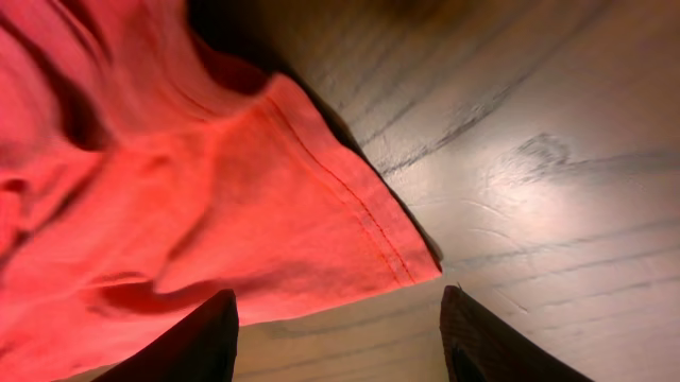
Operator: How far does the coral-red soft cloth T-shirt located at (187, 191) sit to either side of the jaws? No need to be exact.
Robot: My estimate is 7 centimeters left.
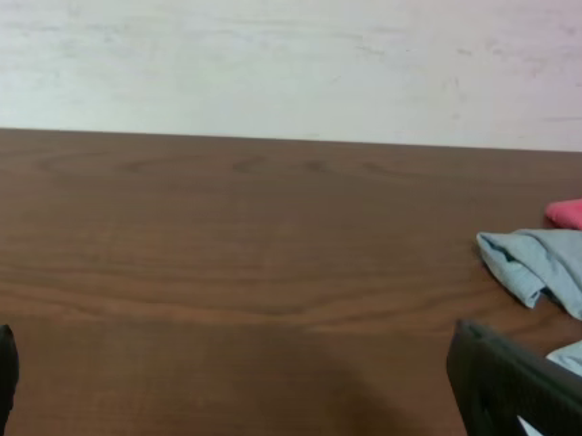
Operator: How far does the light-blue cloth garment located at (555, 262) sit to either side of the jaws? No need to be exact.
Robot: My estimate is 27 centimeters right.
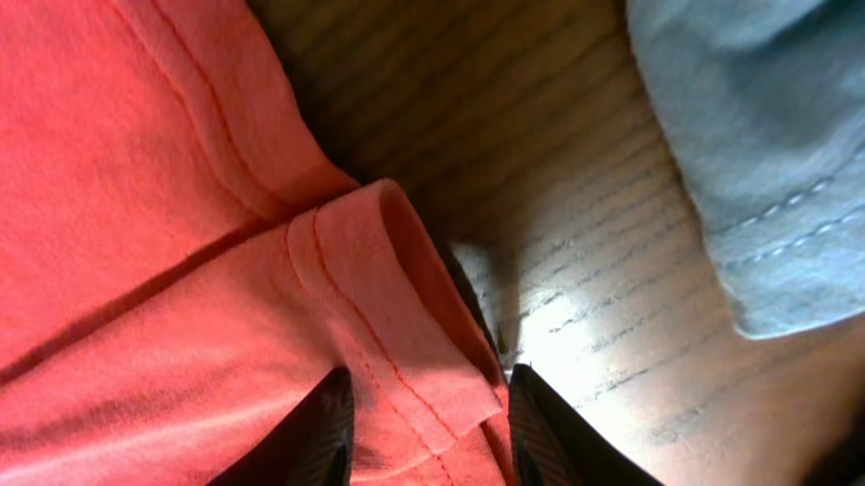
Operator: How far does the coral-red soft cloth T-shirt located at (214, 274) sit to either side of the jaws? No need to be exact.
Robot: My estimate is 4 centimeters left.
